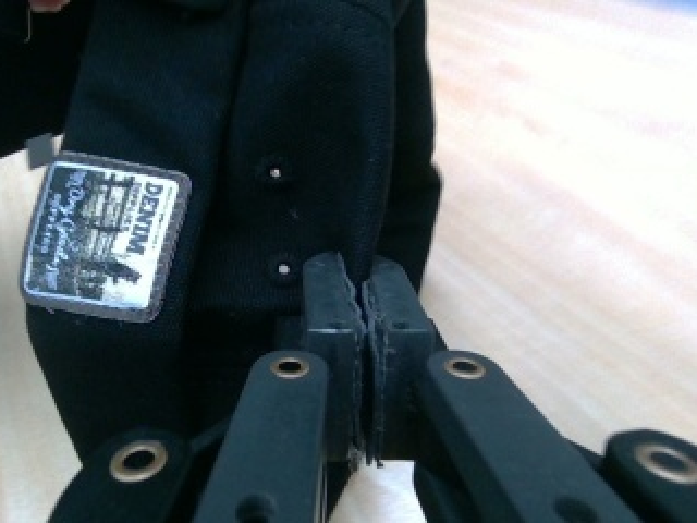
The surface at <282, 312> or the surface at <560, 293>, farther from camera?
The surface at <560, 293>, I'd say.

